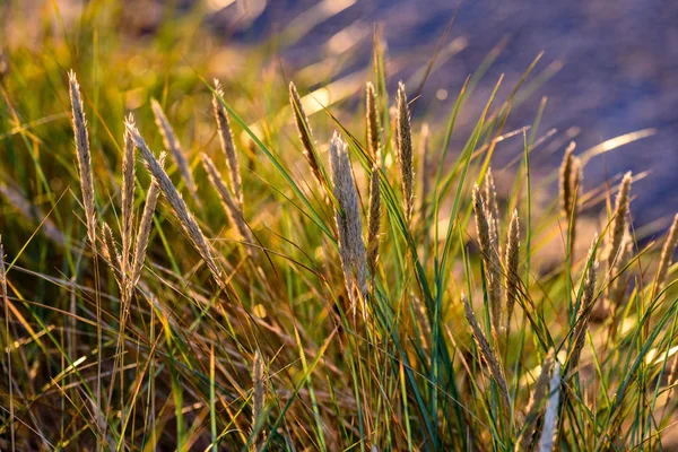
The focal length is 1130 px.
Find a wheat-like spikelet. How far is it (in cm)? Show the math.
Pixel: (348, 223)
Edge pixels: (335, 132), (364, 313)
Apparent size = √((364 - 335)² + (313 - 132)²) = 183 px
Real size ≈ 15.7 cm
Distance = focal length · real size / apparent size = 1130 · 15.7 / 183 = 96.9 cm
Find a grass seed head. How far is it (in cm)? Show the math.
Pixel: (84, 157)
Edge pixels: (72, 71), (95, 245)
Apparent size = √((95 - 72)² + (245 - 71)²) = 176 px
Real size ≈ 15.8 cm
Distance = focal length · real size / apparent size = 1130 · 15.8 / 176 = 101.4 cm
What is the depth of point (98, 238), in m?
1.090
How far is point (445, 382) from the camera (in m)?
1.278
